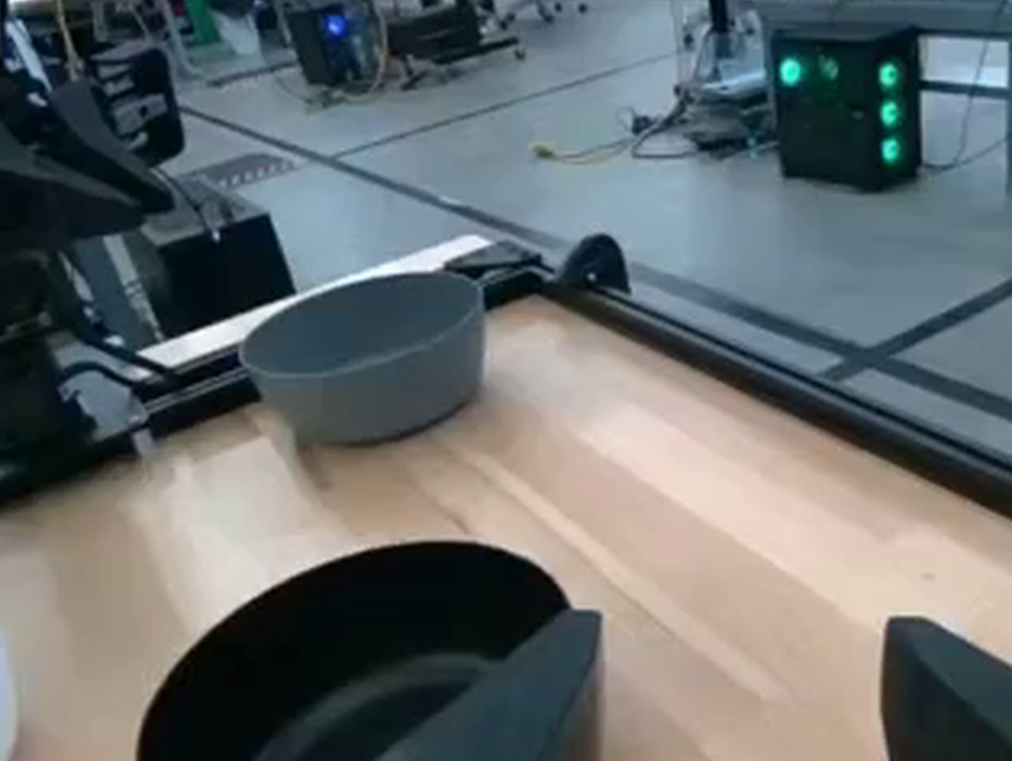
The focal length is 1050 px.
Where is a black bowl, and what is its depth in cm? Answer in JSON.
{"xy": [359, 643], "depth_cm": 44.4}
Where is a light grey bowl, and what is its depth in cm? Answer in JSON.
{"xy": [369, 398], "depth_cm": 63.0}
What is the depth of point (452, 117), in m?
5.239
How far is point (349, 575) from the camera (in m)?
0.432
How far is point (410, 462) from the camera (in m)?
0.630
